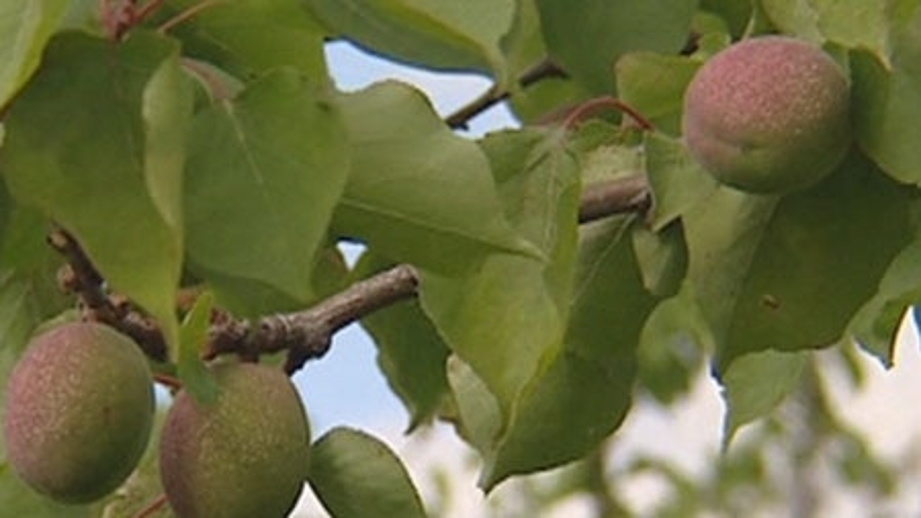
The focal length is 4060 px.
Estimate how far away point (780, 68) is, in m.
0.90
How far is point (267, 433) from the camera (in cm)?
90.6
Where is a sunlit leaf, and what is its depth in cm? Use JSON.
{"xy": [514, 283], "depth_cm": 93.6}
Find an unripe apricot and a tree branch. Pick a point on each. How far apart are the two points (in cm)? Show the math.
Unripe apricot: at (768, 115), depth ~ 89.4 cm
Tree branch: at (316, 318), depth ~ 99.7 cm
Difference in the image plane ~ 11.3 cm
Depth difference = 99.7 - 89.4 = 10.3 cm
Straight-line distance = sqrt(difference in the image plane**2 + depth difference**2) = sqrt(11.3**2 + 10.3**2) = 15.3 cm
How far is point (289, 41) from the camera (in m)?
0.97
